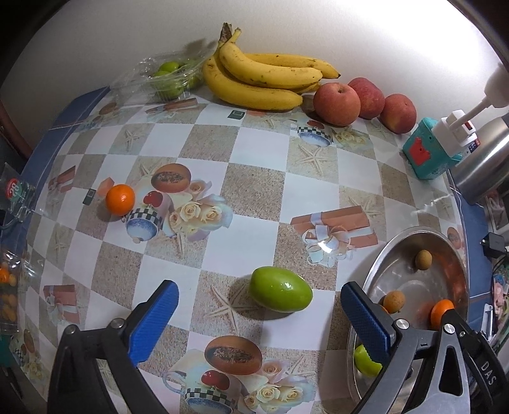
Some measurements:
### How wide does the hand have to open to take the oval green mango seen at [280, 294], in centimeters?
3.6

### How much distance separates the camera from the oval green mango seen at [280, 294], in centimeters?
14.0

